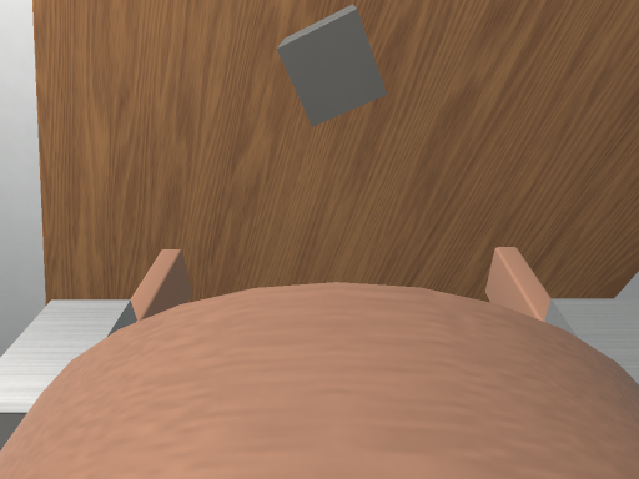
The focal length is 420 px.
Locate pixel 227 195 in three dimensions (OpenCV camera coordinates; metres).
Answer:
(-0.088, -0.042, 0.403)

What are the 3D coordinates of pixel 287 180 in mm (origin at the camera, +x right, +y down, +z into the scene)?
(-30, -55, 393)

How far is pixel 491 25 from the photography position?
1.058ft

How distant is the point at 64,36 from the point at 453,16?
0.303m

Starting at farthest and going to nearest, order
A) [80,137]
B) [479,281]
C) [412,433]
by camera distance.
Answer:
[479,281], [80,137], [412,433]

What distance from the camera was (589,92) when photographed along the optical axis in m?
0.347

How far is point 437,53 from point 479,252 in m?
0.202

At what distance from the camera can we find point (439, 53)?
1.094 feet

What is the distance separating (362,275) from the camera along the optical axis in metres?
0.450

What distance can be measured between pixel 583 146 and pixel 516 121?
68mm

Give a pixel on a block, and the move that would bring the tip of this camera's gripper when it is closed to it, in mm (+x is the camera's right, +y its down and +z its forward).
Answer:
(332, 66), offset (5, -125, 179)

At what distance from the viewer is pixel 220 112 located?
1.186 ft

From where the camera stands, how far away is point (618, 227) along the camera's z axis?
0.413 metres

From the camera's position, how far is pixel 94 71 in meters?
0.346

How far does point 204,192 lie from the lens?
402mm

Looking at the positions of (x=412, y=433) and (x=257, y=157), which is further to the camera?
(x=257, y=157)

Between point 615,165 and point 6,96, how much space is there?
117.1cm

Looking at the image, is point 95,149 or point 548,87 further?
point 95,149
